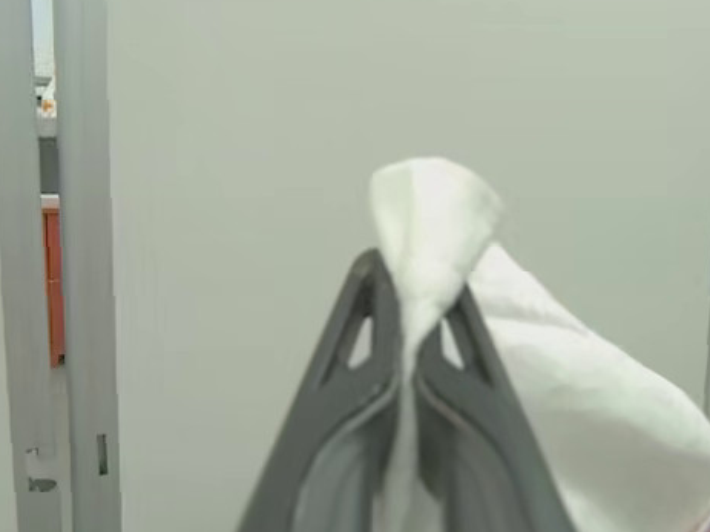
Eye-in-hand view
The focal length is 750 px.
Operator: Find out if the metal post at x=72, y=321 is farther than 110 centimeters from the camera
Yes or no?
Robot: No
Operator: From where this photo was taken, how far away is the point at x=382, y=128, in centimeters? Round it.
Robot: About 77 centimeters
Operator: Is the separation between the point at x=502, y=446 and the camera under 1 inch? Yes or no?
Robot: No
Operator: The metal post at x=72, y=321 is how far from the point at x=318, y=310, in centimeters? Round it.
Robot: About 24 centimeters
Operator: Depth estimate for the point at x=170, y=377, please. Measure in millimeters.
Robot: About 666 millimeters
